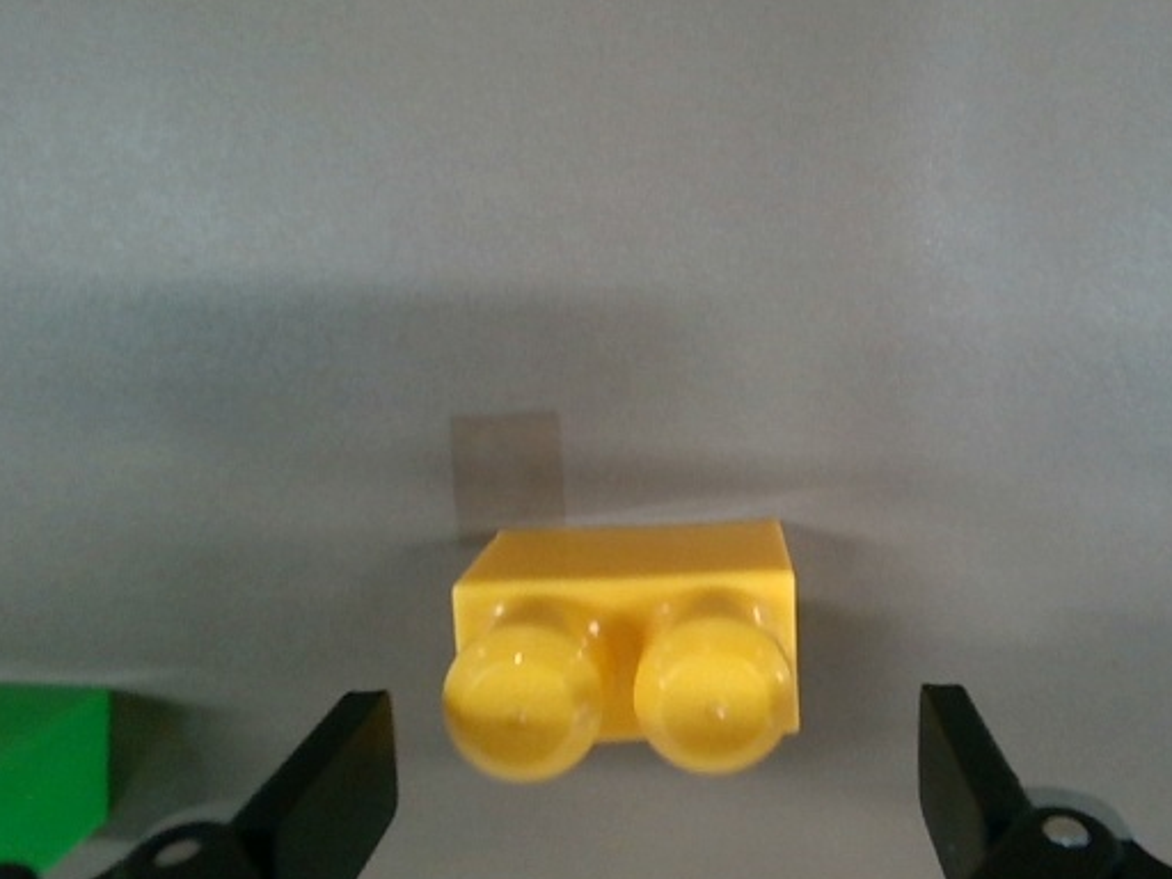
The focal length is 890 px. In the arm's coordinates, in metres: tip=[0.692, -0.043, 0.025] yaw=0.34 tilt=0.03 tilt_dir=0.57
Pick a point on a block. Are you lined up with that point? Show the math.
Block: at (626, 648)
Where the gripper would land: (661, 704)
Offset right in the image: about -0.005 m
Offset up in the image: about 0.011 m
Image right, in the arm's axes = (cos(yaw), sin(yaw)) = (cos(0.34), sin(0.34)) = (0.943, 0.333)
Image up, in the arm's axes = (-sin(yaw), cos(yaw)) = (-0.333, 0.943)
Move = offset right * image right + offset up * image up = -0.005 * (0.943, 0.333) + 0.011 * (-0.333, 0.943) = (-0.008, 0.009) m
Target = tip + move = (0.692, -0.043) + (-0.008, 0.009) = (0.684, -0.034) m
Length of the move = sqrt((-0.008)^2 + 0.009^2) = 0.012 m
Lined up (within 0.02 m)? 0.012 < 0.02, so yes
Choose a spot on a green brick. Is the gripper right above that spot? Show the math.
Green brick: at (42, 772)
Where the gripper would land: (661, 704)
Offset right in the image: about -0.126 m
Offset up in the image: about -0.017 m
Image right, in the arm's axes = (cos(yaw), sin(yaw)) = (cos(0.34), sin(0.34)) = (0.943, 0.333)
Image up, in the arm's axes = (-sin(yaw), cos(yaw)) = (-0.333, 0.943)
Move = offset right * image right + offset up * image up = -0.126 * (0.943, 0.333) + (-0.017) * (-0.333, 0.943) = (-0.113, -0.058) m
Target = tip + move = (0.692, -0.043) + (-0.113, -0.058) = (0.579, -0.101) m
Length of the move = sqrt((-0.113)^2 + (-0.058)^2) = 0.127 m
Lined up (within 0.02 m)? 0.127 >= 0.02, so no
